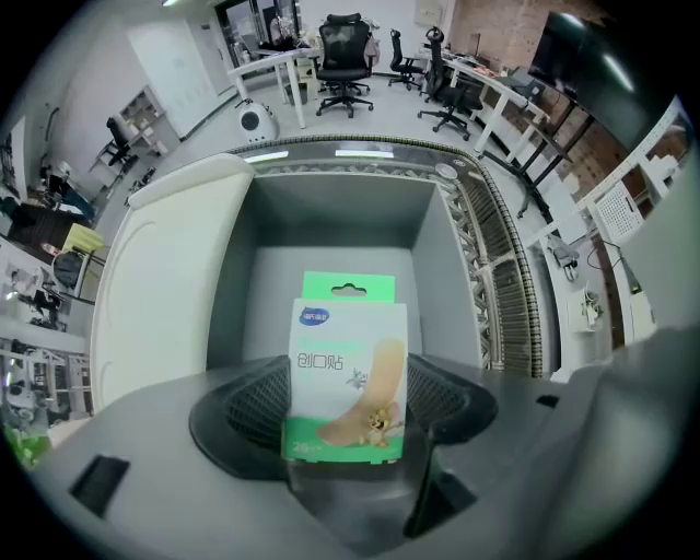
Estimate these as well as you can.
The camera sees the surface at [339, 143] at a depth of 19.8 centimeters.
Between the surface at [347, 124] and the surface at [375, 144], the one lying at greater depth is the surface at [347, 124].
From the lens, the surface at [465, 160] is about 18.5 centimeters away.
